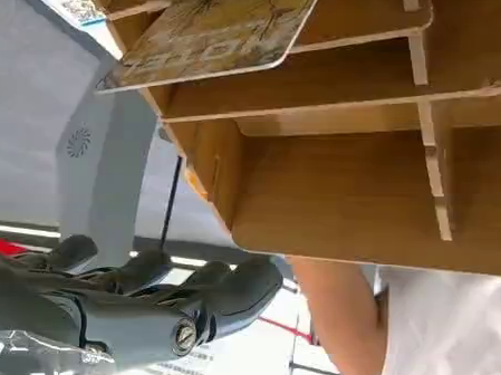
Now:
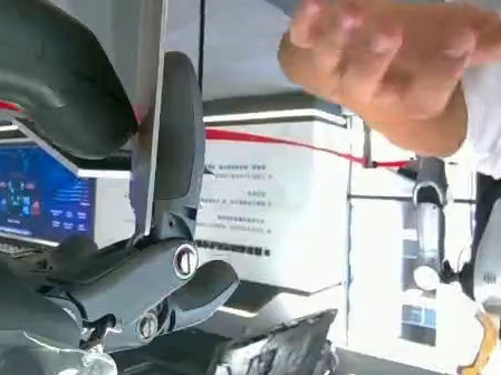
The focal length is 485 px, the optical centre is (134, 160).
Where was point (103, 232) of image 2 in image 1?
hidden
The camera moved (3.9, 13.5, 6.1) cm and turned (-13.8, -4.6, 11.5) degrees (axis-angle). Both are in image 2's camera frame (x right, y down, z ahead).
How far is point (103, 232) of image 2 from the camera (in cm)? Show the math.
Same point in image 1: hidden, so can't triangulate
Estimated depth ≈ 736.6 cm
